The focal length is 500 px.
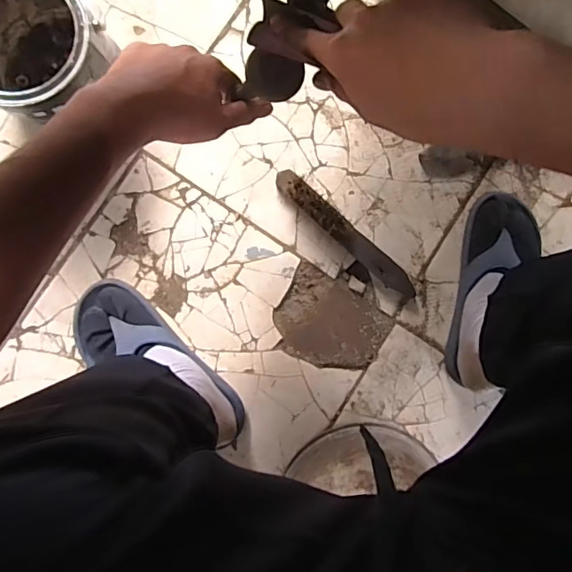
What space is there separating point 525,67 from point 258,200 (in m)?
0.481

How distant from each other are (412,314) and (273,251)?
0.202 meters

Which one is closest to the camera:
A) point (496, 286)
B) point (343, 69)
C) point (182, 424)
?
point (343, 69)

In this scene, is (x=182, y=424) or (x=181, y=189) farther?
(x=181, y=189)

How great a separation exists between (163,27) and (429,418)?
24.53 inches

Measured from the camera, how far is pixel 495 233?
62.0 centimetres

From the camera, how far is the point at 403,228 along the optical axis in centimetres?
66.3

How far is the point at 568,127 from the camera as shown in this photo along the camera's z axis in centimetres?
19.5

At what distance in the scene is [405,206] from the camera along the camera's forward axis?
26.09 inches

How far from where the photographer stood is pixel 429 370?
26.29 inches

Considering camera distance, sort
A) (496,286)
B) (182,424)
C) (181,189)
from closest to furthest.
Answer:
(182,424) < (496,286) < (181,189)

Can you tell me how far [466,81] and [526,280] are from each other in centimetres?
34.8

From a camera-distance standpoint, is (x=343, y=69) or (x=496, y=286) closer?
(x=343, y=69)

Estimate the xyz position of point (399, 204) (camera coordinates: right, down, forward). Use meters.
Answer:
(0.158, -0.117, 0.662)

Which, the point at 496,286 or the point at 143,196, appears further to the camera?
the point at 143,196

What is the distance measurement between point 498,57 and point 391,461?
47.6 cm

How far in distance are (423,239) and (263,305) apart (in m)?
0.233

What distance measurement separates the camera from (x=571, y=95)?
0.190 meters

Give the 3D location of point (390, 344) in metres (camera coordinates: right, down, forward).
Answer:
(0.140, 0.070, 0.669)

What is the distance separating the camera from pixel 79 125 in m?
0.275

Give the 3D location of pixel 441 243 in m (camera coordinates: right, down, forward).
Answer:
(0.213, -0.064, 0.663)

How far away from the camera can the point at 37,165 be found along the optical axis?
0.835 ft

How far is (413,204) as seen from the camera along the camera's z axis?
662 mm
